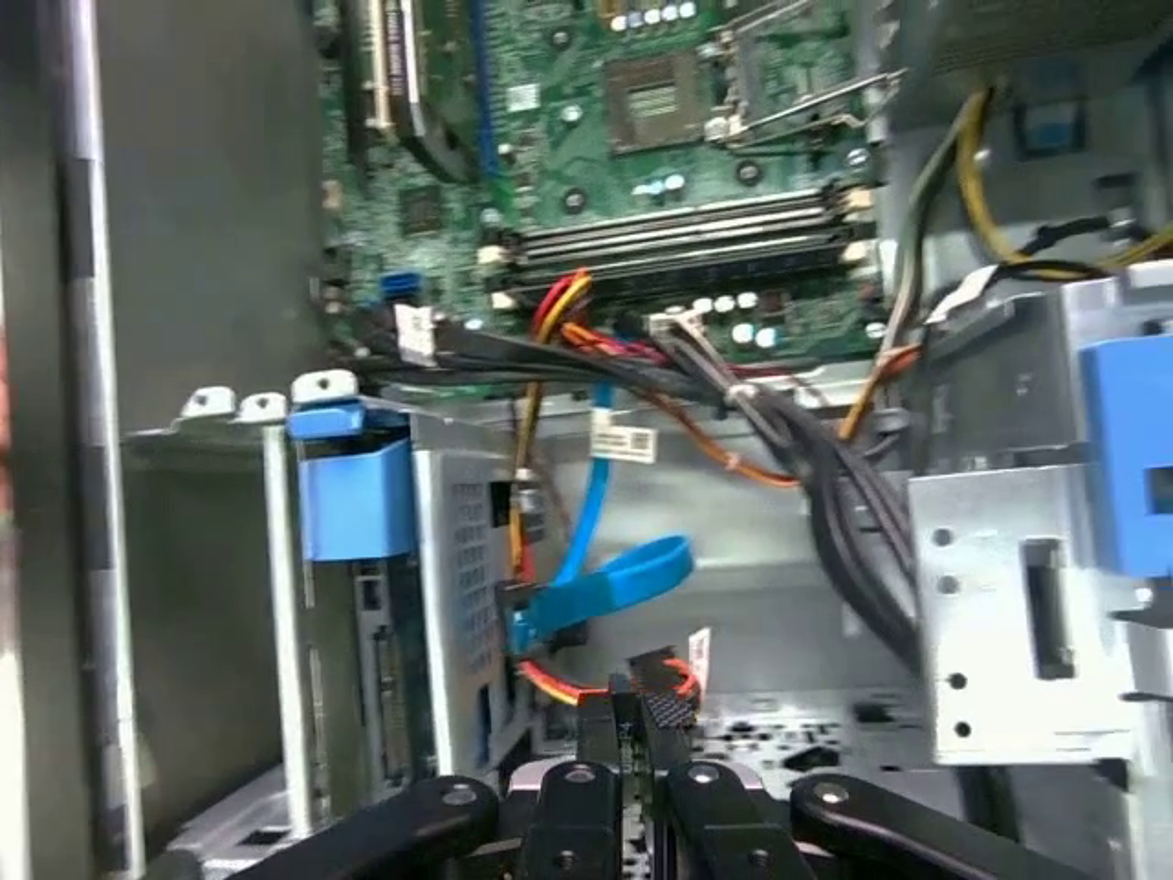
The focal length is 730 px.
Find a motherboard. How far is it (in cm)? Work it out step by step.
Pixel: (673, 151)
Edge pixels: (325, 182), (873, 182)
Size in pixels = 873 - 325 = 548 px
Physical size ≈ 24.4 cm
Distance = focal length · physical size / size in pixels = 730 · 24.4 / 548 = 32.5 cm
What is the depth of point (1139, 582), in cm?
14.3
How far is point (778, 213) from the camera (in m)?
0.293
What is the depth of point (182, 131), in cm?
23.5
